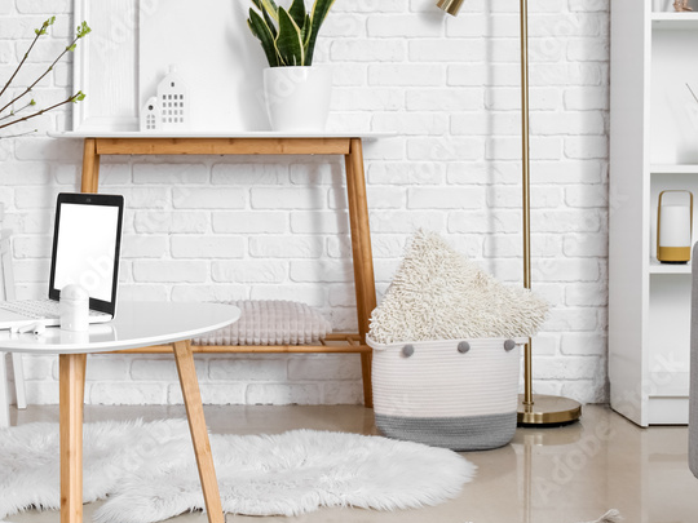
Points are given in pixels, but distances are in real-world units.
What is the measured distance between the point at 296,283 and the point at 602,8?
1316 millimetres

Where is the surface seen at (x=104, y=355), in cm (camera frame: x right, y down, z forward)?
(-79, 30, 326)

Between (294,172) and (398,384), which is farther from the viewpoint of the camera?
(294,172)

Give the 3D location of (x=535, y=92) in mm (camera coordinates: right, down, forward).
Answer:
(597, -546, 3385)

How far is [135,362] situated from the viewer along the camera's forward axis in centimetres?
329

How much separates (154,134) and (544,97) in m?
1.28

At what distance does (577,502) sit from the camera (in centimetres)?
234

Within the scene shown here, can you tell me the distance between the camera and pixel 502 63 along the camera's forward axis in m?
3.37

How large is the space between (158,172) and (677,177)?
1.63 m

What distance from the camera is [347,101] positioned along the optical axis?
3.33 meters

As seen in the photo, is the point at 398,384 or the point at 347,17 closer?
the point at 398,384

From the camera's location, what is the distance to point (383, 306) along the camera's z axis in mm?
2808

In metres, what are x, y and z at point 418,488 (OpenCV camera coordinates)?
(0.15, 0.51, 2.33)

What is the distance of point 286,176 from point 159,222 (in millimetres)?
438

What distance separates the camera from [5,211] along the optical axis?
10.6ft

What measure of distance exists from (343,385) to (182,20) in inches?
50.7

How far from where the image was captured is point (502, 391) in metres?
2.81

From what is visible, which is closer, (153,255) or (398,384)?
(398,384)

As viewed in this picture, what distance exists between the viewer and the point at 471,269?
9.45ft

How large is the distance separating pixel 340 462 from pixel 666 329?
1333 millimetres

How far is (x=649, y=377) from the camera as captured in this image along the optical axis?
3.14m
